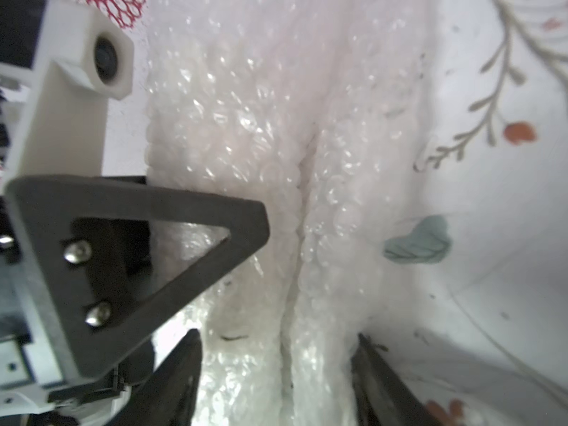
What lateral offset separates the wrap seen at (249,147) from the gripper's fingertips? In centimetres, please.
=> Left: 1.0 centimeters
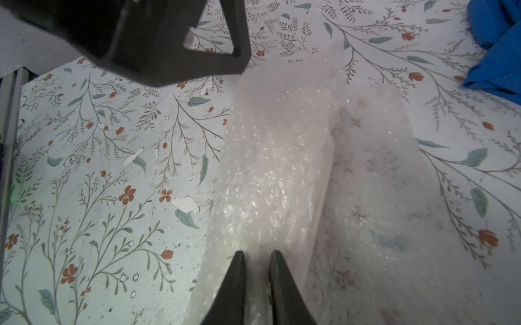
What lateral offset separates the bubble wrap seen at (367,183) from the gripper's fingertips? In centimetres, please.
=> Right: 9.9 centimeters
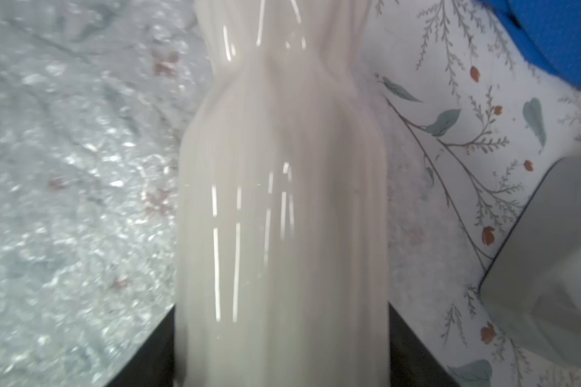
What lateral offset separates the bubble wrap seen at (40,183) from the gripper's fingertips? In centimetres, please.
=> Left: 10.7 centimeters
